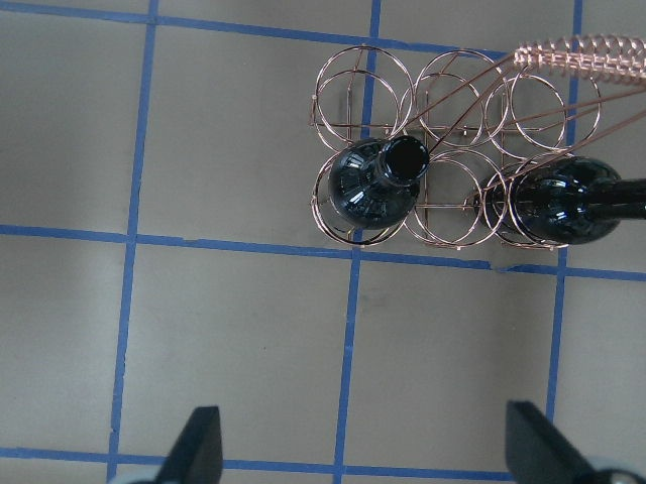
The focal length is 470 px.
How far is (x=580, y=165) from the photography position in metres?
0.37

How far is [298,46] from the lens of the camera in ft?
1.69

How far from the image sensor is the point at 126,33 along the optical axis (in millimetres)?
503

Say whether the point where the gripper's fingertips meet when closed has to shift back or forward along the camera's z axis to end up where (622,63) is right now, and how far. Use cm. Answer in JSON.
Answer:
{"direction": "forward", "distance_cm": 4.5}

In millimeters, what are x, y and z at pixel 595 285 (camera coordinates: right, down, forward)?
(308, 54, 539)

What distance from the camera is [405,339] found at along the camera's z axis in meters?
0.52

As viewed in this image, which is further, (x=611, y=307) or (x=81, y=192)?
(x=611, y=307)

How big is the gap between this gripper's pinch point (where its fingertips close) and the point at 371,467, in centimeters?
41.2

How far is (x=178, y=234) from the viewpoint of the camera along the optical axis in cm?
50.7

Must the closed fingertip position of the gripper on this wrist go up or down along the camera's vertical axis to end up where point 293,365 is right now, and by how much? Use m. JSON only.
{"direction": "down", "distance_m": 0.080}

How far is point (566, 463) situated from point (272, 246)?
42.3 cm

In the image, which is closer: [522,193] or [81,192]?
[522,193]

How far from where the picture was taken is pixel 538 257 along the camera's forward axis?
21.01 inches

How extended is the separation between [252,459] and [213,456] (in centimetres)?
42.0

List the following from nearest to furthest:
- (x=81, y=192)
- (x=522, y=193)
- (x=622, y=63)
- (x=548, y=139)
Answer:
(x=622, y=63)
(x=522, y=193)
(x=81, y=192)
(x=548, y=139)

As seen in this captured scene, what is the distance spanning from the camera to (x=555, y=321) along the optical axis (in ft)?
1.76

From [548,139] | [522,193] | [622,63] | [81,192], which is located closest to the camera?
[622,63]

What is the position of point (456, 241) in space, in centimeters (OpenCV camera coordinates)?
(13.6, 0.3, 49.8)

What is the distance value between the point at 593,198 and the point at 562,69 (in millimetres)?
168

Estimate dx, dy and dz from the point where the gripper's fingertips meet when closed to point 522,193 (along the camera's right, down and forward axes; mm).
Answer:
(157, -100, 245)

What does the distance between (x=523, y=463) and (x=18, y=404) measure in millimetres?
543

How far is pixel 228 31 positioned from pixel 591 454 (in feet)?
2.08

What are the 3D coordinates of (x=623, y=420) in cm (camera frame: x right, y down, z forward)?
(34.4, 21.3, 54.1)

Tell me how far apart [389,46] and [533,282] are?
31.4 centimetres

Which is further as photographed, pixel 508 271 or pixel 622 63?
pixel 508 271

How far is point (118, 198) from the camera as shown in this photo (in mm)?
503

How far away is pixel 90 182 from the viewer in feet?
1.64
